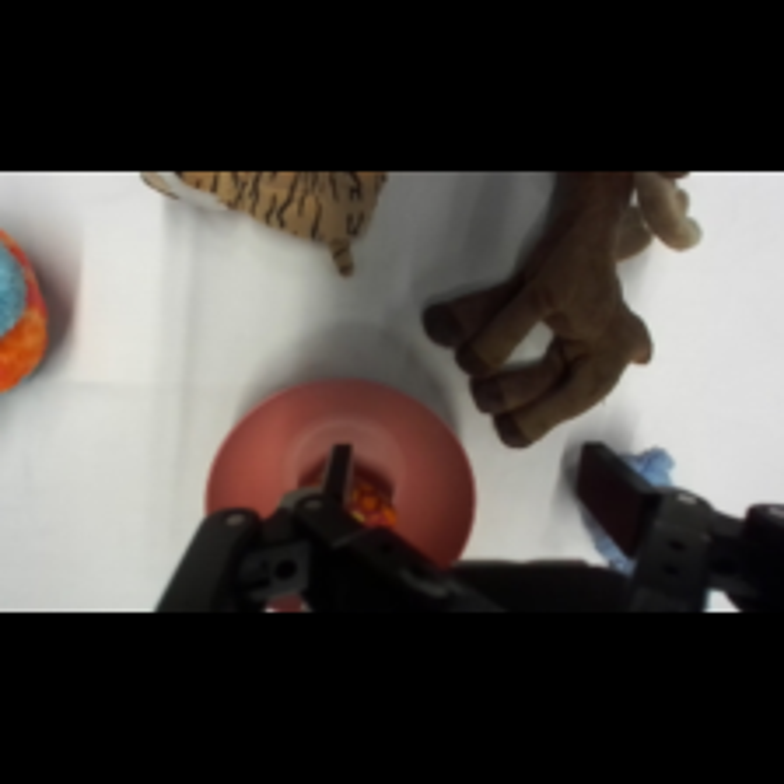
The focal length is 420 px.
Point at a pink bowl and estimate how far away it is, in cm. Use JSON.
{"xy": [288, 435], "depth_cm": 31.6}
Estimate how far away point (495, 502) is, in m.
0.354
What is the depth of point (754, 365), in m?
0.342
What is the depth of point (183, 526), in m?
0.340
